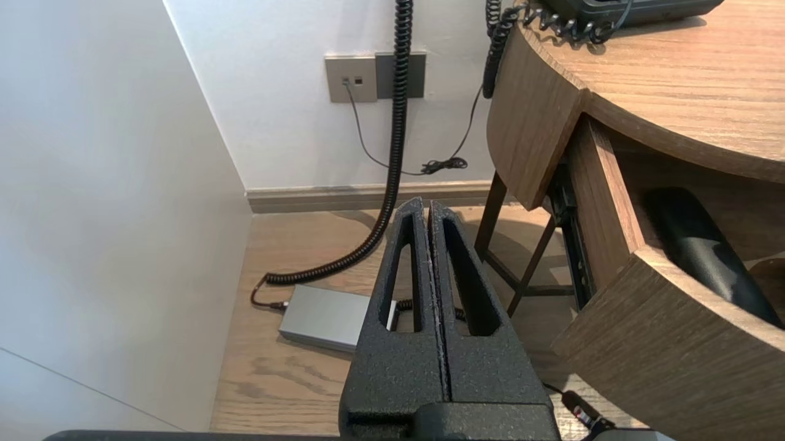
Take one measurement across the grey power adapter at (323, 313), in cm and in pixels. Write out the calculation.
Physical size ~ 10.2 cm
Endpoints: (317, 345), (329, 290)
Size in the image = sqrt((329 - 317)**2 + (345 - 290)**2) = 56 px
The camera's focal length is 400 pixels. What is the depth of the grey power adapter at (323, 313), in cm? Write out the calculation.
Distance from the camera = focal length * physical size / size in the image = 400 * 10.2 / 56 = 72.9 cm
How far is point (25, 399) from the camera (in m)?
0.334
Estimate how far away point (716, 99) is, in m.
0.301
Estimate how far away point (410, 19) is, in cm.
55.7
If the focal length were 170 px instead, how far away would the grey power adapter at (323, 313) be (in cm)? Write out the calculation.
Distance from the camera = focal length * physical size / size in the image = 170 * 10.2 / 56 = 31.0 cm
